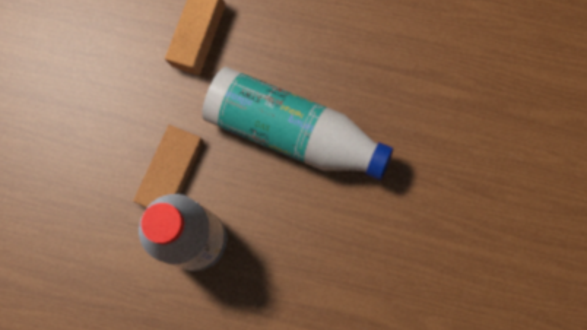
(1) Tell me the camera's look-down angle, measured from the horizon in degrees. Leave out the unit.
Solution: 77
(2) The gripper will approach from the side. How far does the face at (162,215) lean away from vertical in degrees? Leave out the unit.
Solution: 90
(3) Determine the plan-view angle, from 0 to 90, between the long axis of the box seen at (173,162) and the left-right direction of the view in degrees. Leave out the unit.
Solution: 67
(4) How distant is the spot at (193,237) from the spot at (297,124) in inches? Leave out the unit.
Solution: 5.1
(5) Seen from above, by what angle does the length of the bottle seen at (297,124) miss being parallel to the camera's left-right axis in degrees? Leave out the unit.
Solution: 24
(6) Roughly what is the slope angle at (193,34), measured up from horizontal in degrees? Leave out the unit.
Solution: 0
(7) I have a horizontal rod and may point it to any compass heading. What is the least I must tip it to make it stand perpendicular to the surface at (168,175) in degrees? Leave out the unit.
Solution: 90
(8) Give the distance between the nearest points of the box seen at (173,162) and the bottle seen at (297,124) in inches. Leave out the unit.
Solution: 0.6
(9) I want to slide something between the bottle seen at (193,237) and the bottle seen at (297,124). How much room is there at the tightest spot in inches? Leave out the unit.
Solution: 2.7
